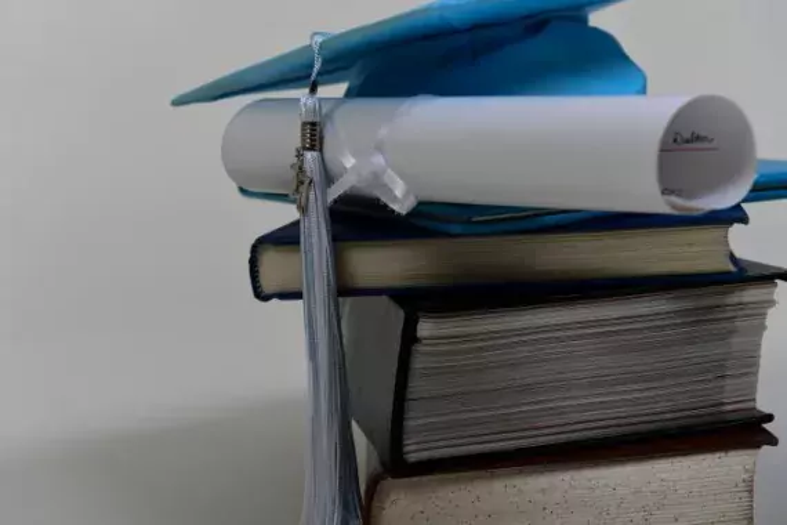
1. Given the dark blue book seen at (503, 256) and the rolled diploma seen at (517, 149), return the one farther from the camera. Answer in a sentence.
Of the dark blue book seen at (503, 256) and the rolled diploma seen at (517, 149), the more distant from the viewpoint is the dark blue book.
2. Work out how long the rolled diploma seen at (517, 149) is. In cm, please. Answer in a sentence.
A ruler laid along the rolled diploma seen at (517, 149) would read about 19.9 centimeters.
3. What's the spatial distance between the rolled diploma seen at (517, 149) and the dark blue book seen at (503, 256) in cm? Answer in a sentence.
A straight line from the rolled diploma seen at (517, 149) to the dark blue book seen at (503, 256) would be 10.4 centimeters long.
